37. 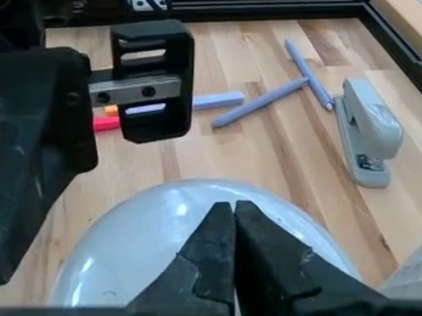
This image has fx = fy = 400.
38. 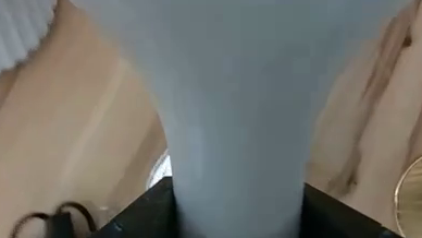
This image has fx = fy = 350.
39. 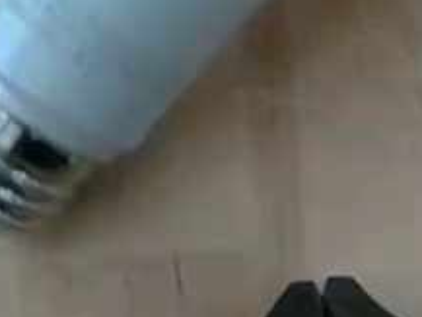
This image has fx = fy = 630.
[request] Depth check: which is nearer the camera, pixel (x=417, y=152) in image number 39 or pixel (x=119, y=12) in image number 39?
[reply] Looking at pixel (x=417, y=152) in image number 39 and pixel (x=119, y=12) in image number 39, the camera sits closer to pixel (x=119, y=12) in image number 39.
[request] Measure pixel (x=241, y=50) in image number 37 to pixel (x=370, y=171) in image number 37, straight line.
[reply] The 3D distance between pixel (x=241, y=50) in image number 37 and pixel (x=370, y=171) in image number 37 comes to 17.3 centimetres.
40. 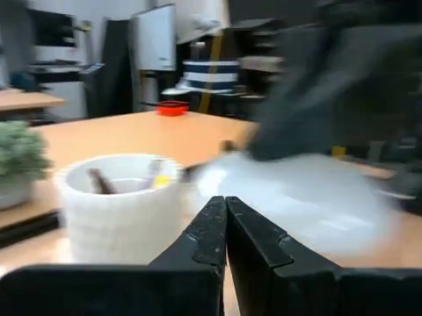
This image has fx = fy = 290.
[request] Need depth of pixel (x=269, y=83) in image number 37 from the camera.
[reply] The camera sees pixel (x=269, y=83) in image number 37 at a depth of 37.4 centimetres.
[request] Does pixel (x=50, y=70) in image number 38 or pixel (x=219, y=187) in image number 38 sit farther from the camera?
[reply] Of pixel (x=50, y=70) in image number 38 and pixel (x=219, y=187) in image number 38, the more distant from the viewpoint is pixel (x=50, y=70) in image number 38.
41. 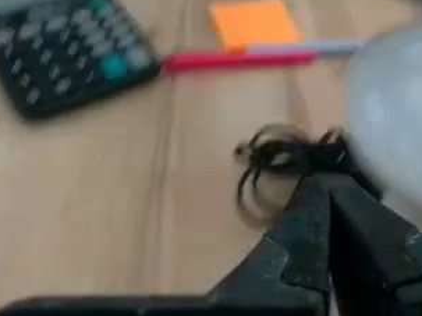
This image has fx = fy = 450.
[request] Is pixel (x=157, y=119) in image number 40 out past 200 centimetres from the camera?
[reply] No.
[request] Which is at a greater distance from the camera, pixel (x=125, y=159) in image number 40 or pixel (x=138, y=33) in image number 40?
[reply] Of pixel (x=125, y=159) in image number 40 and pixel (x=138, y=33) in image number 40, the one farther from the camera is pixel (x=138, y=33) in image number 40.
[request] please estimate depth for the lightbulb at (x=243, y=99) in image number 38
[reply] The depth of the lightbulb at (x=243, y=99) in image number 38 is 6.9 centimetres.
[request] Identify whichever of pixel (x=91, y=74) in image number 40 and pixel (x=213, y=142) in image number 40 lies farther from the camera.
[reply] Of pixel (x=91, y=74) in image number 40 and pixel (x=213, y=142) in image number 40, the one with the larger depth is pixel (x=91, y=74) in image number 40.
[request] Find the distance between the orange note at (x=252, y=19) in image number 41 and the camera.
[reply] The image puts the orange note at (x=252, y=19) in image number 41 at a depth of 43.6 centimetres.
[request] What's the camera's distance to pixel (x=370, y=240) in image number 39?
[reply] The scene depth at pixel (x=370, y=240) in image number 39 is 11.4 centimetres.
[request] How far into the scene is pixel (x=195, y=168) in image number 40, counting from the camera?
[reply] Along the camera's viewing axis, pixel (x=195, y=168) in image number 40 is 64.3 centimetres out.
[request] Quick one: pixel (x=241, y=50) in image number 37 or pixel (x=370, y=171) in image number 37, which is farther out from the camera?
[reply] In terms of distance to the camera, between pixel (x=370, y=171) in image number 37 and pixel (x=241, y=50) in image number 37 the larger belongs to pixel (x=241, y=50) in image number 37.
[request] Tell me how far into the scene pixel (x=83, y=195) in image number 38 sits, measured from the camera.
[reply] The estimated depth of pixel (x=83, y=195) in image number 38 from the camera is 23.0 centimetres.
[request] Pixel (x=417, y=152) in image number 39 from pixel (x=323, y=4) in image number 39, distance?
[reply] As the crow flies, pixel (x=417, y=152) in image number 39 to pixel (x=323, y=4) in image number 39 is 3.7 centimetres.
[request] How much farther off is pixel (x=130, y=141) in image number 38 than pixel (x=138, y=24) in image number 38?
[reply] Pixel (x=130, y=141) in image number 38 sits deeper in the scene than pixel (x=138, y=24) in image number 38, by 17.4 centimetres.
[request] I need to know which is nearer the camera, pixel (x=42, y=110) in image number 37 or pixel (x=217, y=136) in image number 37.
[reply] Comparing pixel (x=42, y=110) in image number 37 with pixel (x=217, y=136) in image number 37, the nearer to the camera is pixel (x=42, y=110) in image number 37.
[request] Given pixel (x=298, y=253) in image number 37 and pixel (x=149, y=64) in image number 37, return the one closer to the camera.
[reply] Of pixel (x=298, y=253) in image number 37 and pixel (x=149, y=64) in image number 37, the camera is closer to pixel (x=298, y=253) in image number 37.
